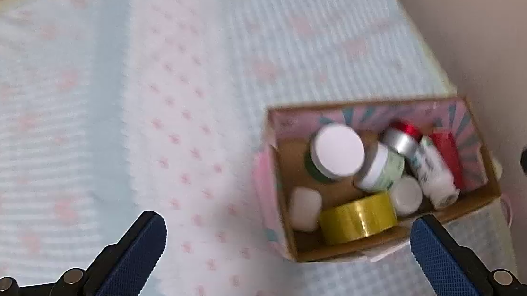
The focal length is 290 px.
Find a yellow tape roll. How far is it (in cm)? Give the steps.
Pixel: (372, 215)
Edge pixels: (321, 231), (393, 208)
Size in the image = sqrt((393 - 321)^2 + (231 - 208)^2) = 76 px
Actual size ≈ 8.8 cm
Distance from the camera = focal length * actual size / size in the image = 290 * 8.8 / 76 = 33.6 cm
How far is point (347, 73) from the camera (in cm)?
47.3
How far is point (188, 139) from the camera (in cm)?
38.9
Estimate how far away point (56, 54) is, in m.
0.388
